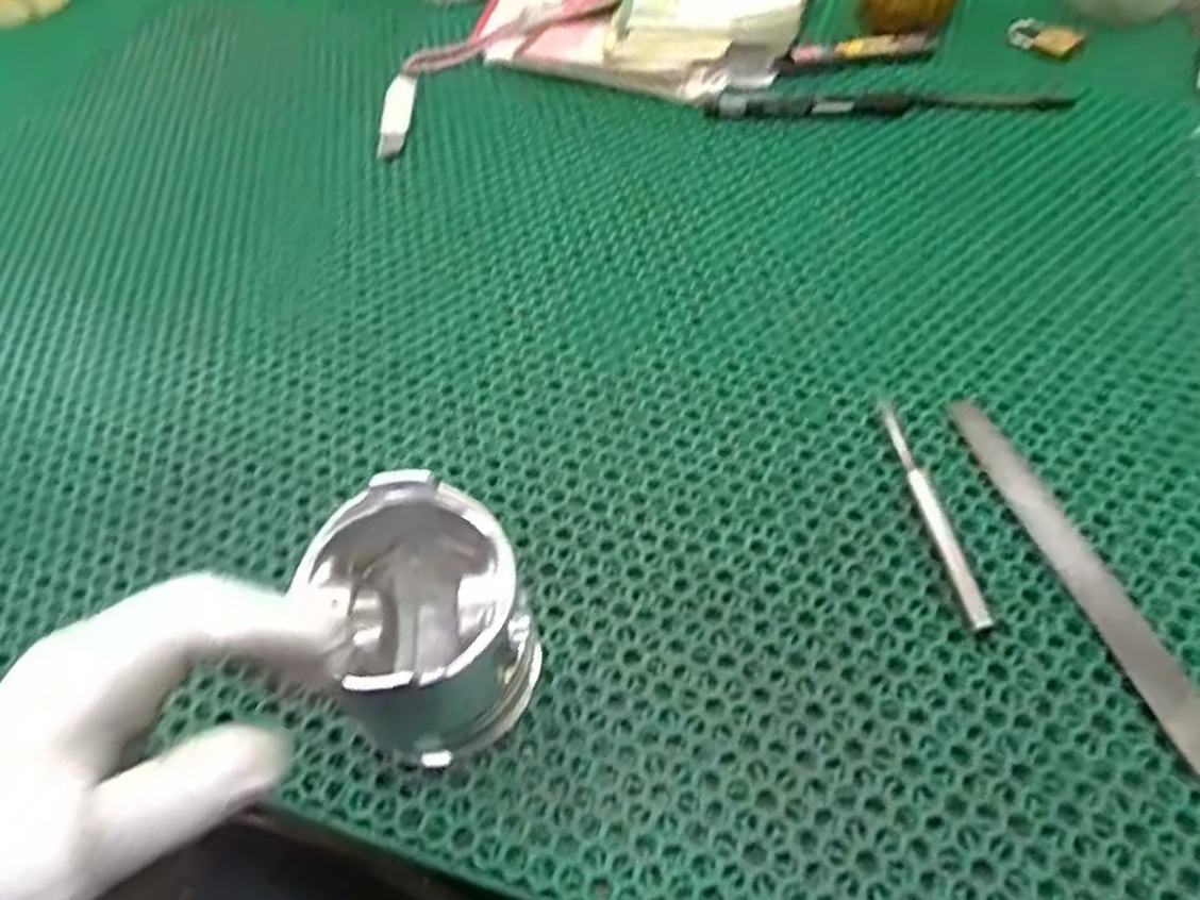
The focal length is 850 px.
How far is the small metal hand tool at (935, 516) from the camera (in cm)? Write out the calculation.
Edges: (881, 401), (986, 629)
Actual size across the line of sight ≈ 12.4 cm
Apparent size = sqrt((986 - 881)^2 + (629 - 401)^2) = 251 px
Depth = focal length * actual size / apparent size = 850 * 12.4 / 251 = 42.0 cm
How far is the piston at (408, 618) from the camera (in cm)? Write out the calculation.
Edges: (371, 478), (481, 751)
Actual size across the line of sight ≈ 12.4 cm
Apparent size = sqrt((481 - 371)^2 + (751 - 478)^2) = 294 px
Depth = focal length * actual size / apparent size = 850 * 12.4 / 294 = 35.9 cm
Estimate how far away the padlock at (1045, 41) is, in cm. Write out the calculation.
Edges: (1006, 30), (1081, 47)
Actual size across the line of sight ≈ 6.1 cm
Apparent size = sqrt((1081 - 1006)^2 + (47 - 30)^2) = 77 px
Depth = focal length * actual size / apparent size = 850 * 6.1 / 77 = 67.3 cm
